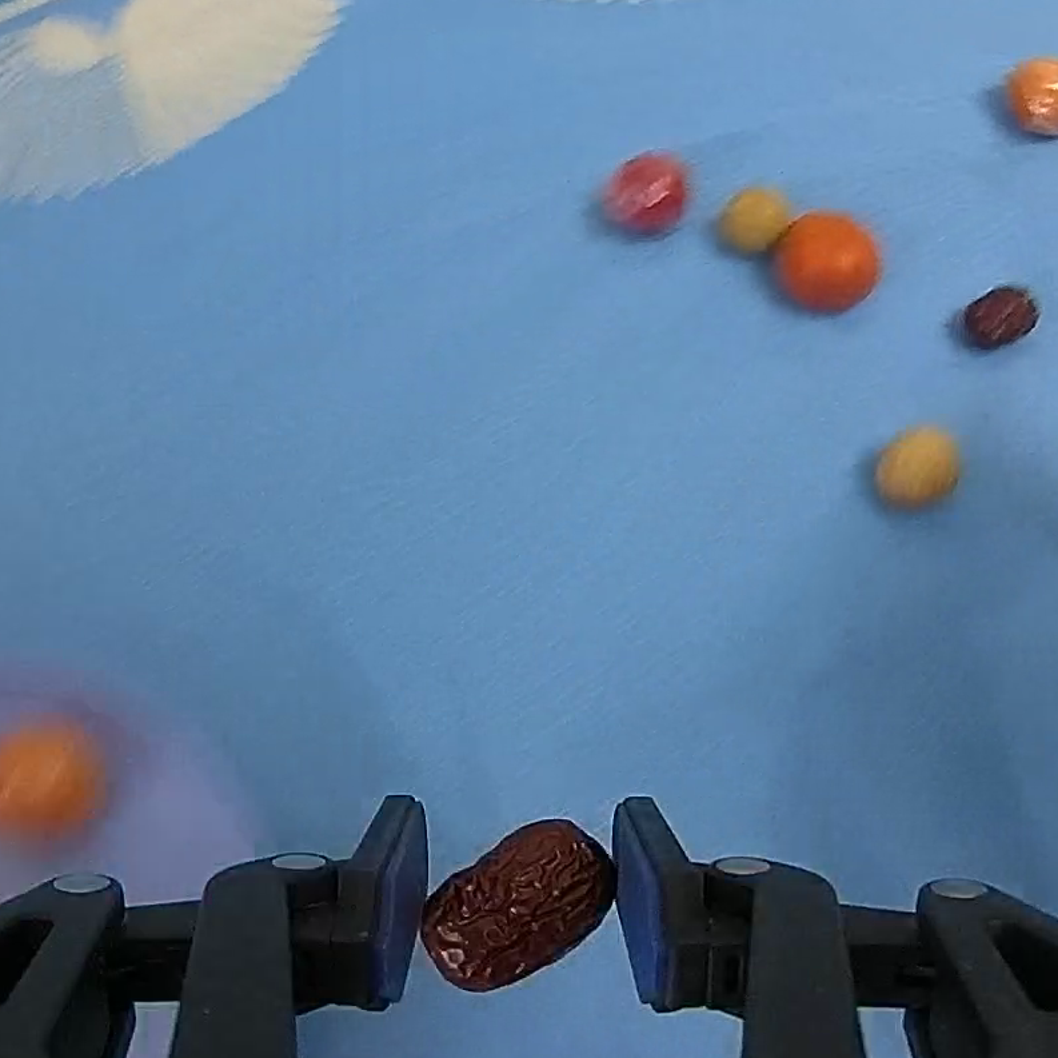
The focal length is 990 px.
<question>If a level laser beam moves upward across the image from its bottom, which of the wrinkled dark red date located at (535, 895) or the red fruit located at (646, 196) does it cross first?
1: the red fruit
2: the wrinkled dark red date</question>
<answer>2</answer>
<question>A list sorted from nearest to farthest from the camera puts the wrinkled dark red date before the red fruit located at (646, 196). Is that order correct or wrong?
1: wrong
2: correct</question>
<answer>2</answer>
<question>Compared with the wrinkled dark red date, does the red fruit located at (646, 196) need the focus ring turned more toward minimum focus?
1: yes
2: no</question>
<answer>2</answer>
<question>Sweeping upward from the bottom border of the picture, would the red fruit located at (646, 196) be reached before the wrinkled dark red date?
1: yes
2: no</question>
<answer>2</answer>
